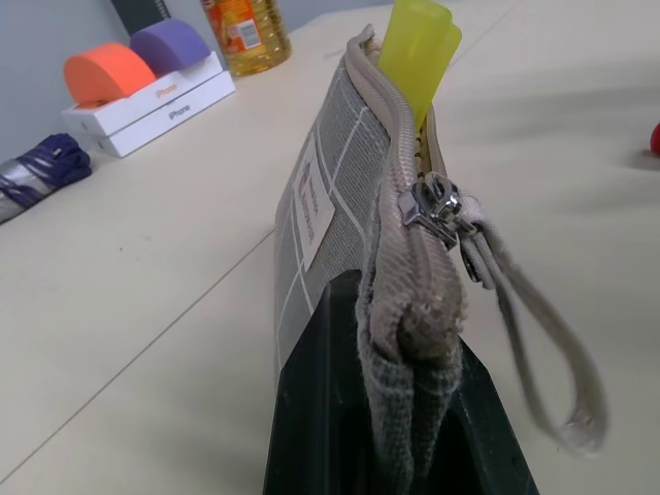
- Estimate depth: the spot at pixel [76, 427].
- Around 18.4 cm.
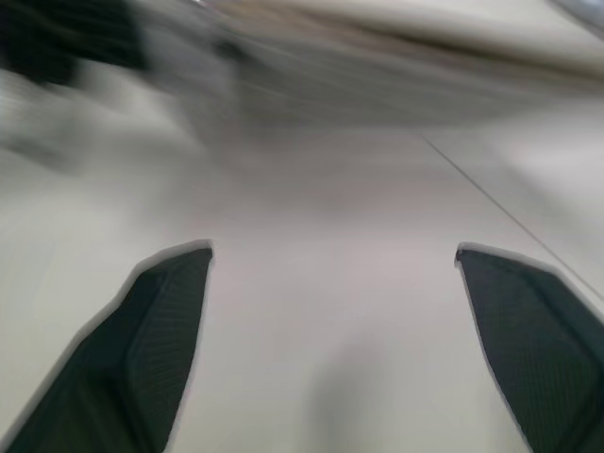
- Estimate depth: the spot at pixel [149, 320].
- Around 6.3 cm.
